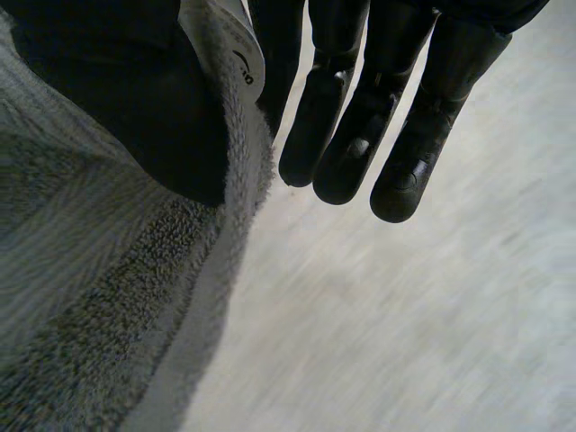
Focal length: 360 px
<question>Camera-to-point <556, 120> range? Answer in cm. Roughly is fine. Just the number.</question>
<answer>67</answer>
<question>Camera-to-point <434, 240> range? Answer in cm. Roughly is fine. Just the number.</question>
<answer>57</answer>
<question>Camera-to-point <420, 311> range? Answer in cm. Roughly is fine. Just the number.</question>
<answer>53</answer>
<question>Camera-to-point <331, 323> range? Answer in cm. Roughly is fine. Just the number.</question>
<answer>51</answer>
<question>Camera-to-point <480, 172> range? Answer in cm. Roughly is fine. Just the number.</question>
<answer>62</answer>
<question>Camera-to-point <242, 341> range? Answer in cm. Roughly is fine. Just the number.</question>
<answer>50</answer>
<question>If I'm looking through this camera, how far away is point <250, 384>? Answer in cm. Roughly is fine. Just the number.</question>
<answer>48</answer>
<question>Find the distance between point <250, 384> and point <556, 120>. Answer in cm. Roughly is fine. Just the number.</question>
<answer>73</answer>
